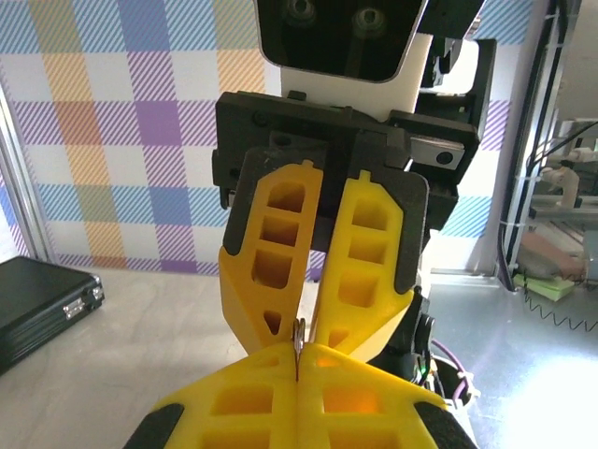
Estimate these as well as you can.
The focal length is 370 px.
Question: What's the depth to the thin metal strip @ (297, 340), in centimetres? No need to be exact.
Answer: 9

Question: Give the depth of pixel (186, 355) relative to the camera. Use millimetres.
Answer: 544

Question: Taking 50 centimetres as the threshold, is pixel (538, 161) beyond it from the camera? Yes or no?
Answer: yes

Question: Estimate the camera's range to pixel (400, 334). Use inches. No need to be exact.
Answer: 16

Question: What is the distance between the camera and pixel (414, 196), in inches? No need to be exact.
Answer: 5

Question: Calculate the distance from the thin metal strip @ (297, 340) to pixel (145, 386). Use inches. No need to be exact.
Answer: 19

